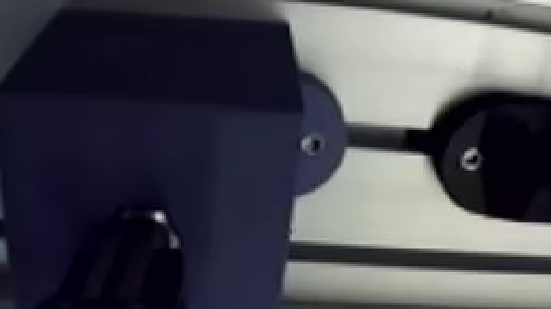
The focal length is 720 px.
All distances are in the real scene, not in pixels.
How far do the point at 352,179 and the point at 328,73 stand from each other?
0.135 feet

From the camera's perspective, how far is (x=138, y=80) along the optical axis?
0.174 m

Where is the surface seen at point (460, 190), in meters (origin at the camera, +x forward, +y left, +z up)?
(0.245, -0.065, -0.012)

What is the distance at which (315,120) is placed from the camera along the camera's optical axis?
9.18 inches

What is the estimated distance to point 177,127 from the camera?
16.5 centimetres

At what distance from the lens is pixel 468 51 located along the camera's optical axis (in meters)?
0.232

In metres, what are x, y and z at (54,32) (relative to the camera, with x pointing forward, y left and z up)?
(0.201, 0.064, 0.036)

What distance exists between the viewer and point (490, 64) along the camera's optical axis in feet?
0.767

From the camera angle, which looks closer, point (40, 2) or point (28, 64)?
point (28, 64)

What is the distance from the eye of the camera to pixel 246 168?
170 millimetres

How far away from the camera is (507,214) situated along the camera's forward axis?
0.235m

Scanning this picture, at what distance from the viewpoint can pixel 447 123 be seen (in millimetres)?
240

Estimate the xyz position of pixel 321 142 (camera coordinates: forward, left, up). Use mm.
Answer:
(236, -15, 4)

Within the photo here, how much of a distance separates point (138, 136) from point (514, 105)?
0.435ft

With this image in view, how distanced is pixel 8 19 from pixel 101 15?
0.034 m

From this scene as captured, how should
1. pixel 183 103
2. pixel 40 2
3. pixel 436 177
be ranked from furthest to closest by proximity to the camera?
pixel 436 177 > pixel 40 2 > pixel 183 103

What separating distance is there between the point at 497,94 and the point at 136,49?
123 mm

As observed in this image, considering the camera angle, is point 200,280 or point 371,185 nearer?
point 200,280

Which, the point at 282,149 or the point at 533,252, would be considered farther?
the point at 533,252

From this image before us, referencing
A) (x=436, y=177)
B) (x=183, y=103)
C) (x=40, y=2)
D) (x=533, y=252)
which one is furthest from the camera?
(x=533, y=252)

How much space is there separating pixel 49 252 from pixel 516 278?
0.614 feet

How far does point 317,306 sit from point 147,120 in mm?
142

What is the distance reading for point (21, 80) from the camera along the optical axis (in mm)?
167
